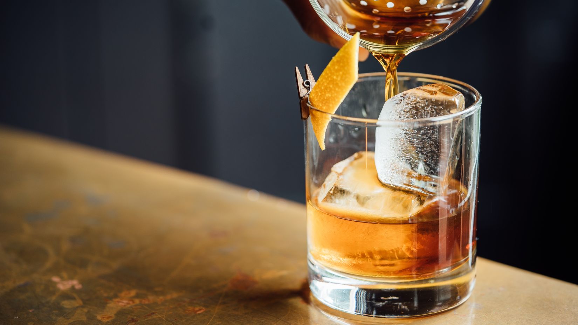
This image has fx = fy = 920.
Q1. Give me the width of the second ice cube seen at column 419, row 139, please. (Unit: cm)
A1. 5.1

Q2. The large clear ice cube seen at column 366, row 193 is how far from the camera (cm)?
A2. 44.1

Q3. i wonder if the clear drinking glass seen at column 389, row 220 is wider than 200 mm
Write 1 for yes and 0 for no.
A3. 0

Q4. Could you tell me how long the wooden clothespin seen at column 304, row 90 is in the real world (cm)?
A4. 2.8

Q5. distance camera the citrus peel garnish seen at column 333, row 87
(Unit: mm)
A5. 440

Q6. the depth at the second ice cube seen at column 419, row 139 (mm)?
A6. 424

